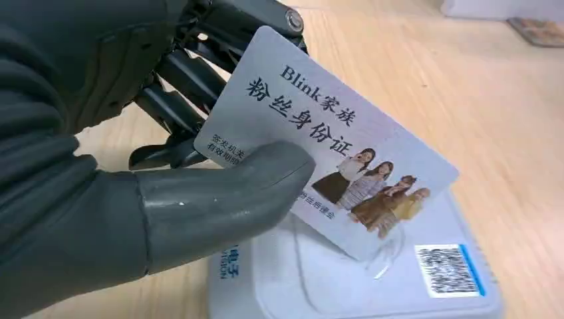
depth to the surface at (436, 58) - 28 centimetres
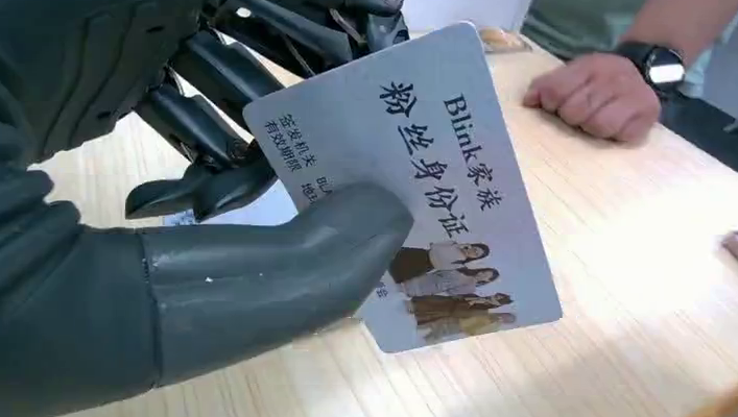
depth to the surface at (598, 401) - 20 centimetres
